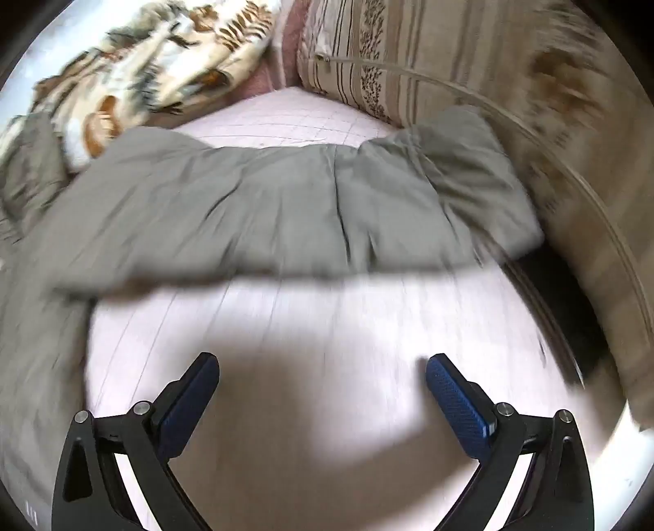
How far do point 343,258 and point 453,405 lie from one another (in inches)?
3.79

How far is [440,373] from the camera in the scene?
3.83 inches

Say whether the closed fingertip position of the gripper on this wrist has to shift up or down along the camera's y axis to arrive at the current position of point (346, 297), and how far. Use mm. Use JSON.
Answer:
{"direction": "up", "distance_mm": 28}

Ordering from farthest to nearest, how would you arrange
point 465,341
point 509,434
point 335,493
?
point 465,341 → point 335,493 → point 509,434

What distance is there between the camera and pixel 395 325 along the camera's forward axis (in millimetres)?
133

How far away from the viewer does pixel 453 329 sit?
0.130m

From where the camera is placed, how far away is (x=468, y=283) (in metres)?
0.140

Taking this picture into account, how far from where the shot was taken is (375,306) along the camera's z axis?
0.138 m

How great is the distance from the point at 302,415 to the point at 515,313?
0.480 feet

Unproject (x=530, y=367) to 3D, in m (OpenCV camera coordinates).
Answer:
(0.135, 0.056, 0.115)

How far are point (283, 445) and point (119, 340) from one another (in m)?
0.131

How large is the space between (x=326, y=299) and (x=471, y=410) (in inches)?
3.72

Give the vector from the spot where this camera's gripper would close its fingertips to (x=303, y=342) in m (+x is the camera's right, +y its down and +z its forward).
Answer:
(-0.011, -0.004, 0.001)

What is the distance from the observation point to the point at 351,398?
11.6cm

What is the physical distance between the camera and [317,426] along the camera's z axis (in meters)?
0.110

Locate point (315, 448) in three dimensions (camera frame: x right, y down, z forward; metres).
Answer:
(-0.004, 0.082, 0.104)

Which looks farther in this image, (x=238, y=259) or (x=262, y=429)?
(x=238, y=259)

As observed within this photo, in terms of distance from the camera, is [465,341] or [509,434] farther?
[465,341]

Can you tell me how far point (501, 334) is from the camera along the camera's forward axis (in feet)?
0.413

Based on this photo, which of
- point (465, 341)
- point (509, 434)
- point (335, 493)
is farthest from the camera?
point (465, 341)

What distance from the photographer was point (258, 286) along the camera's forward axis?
14.5 centimetres

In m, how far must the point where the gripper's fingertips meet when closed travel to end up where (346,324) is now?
0.019

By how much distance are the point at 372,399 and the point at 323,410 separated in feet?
0.083

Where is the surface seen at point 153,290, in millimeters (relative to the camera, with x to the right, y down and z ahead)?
(-117, 6, 146)

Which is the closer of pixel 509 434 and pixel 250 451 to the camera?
pixel 509 434

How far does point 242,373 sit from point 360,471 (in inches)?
3.16

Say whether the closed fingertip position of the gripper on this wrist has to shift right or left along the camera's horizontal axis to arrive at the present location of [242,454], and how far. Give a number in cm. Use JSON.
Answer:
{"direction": "left", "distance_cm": 4.2}
